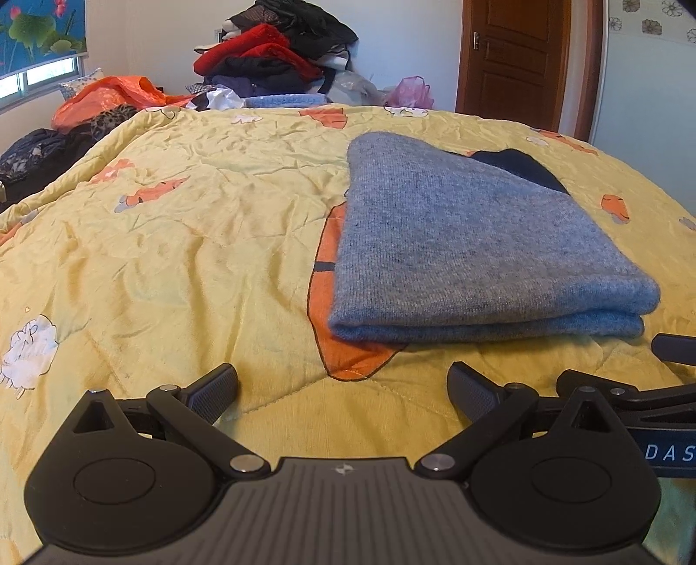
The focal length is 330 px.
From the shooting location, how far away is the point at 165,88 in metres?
2.012

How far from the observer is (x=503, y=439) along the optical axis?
0.067m

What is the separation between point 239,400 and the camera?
0.137 metres

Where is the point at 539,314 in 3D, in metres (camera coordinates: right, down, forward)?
(0.102, 0.013, 0.146)

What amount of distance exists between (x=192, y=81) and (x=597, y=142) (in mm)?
2699

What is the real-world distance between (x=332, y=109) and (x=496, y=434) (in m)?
0.682

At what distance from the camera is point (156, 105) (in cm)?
68.7

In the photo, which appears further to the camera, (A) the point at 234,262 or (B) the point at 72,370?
(A) the point at 234,262

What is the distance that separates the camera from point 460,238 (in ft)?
0.646

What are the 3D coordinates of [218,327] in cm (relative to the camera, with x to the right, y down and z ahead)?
(-6.7, 2.2, 16.8)

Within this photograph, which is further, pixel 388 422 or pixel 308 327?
pixel 308 327

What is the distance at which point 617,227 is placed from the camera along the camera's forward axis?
27.4 centimetres

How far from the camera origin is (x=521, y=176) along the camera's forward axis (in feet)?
0.836

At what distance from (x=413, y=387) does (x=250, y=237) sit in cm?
16.2

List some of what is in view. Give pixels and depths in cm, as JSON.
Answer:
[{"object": "yellow quilt", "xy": [174, 244], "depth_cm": 22.9}]

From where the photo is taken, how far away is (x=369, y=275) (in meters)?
0.170

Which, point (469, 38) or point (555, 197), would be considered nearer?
point (555, 197)

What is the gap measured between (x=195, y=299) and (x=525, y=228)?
0.225 m
